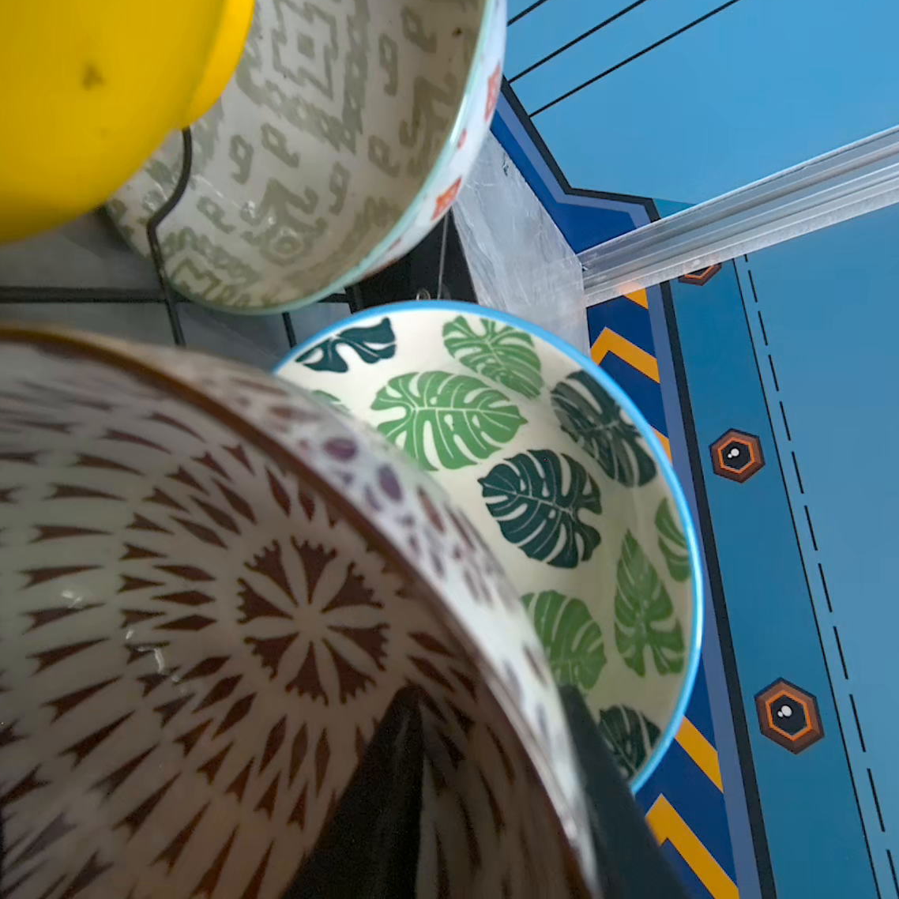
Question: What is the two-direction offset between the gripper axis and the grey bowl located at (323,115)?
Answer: It's 0.052 m to the left and 0.092 m up in the gripper's frame.

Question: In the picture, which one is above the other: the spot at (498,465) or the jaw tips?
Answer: The spot at (498,465) appears above the jaw tips in the picture.

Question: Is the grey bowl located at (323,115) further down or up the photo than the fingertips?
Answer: In the photo, the grey bowl located at (323,115) appears further up.

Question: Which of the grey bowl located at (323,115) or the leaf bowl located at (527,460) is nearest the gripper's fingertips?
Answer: That would be the leaf bowl.

